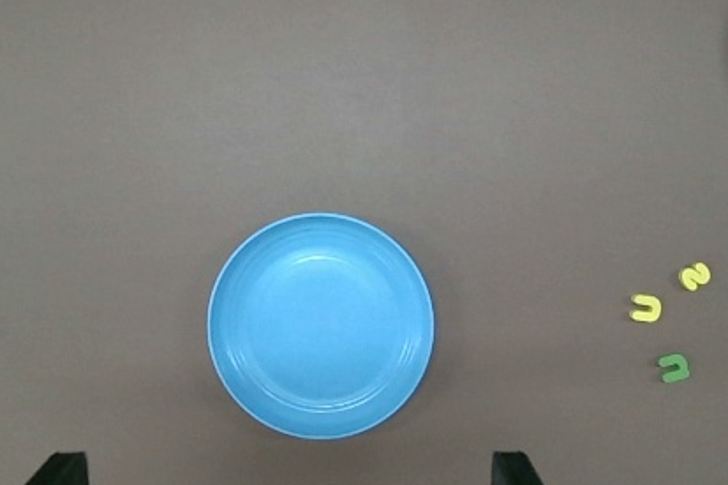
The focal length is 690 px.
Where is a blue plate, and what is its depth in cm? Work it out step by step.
Pixel: (319, 311)
Edges: (208, 326), (432, 326)
Span in the image = 432 − 208 = 224 px
Physical span ≈ 19.5 cm
Depth = focal length × physical span / span in the image = 690 × 19.5 / 224 = 60.1 cm
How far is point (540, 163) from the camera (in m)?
0.61
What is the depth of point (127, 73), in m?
0.62
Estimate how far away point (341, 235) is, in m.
0.61
